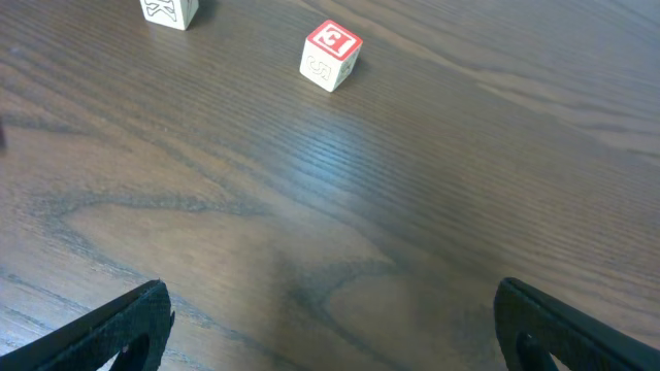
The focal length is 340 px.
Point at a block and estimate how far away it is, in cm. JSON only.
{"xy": [333, 44], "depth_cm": 22.1}
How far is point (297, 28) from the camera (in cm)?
26.4
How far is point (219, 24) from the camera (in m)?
0.248
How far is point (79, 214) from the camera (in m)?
0.171
